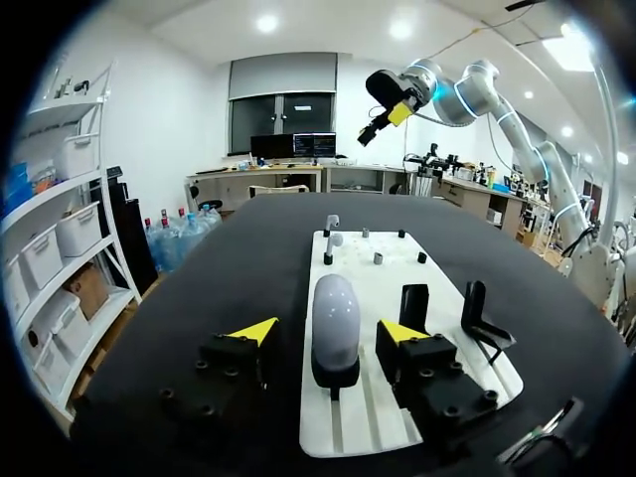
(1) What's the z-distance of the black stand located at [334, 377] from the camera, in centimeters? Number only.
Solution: 9.0
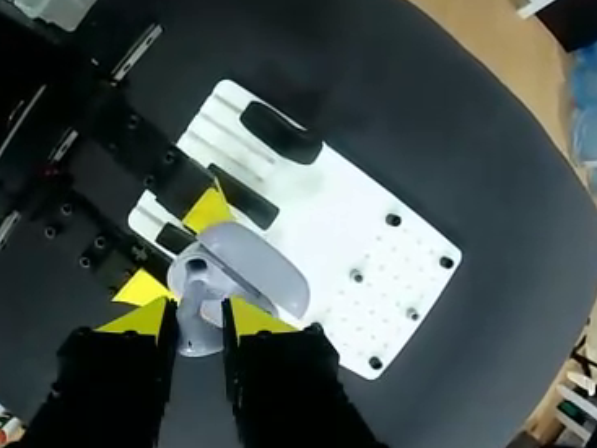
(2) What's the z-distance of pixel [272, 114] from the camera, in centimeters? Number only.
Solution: 26.1
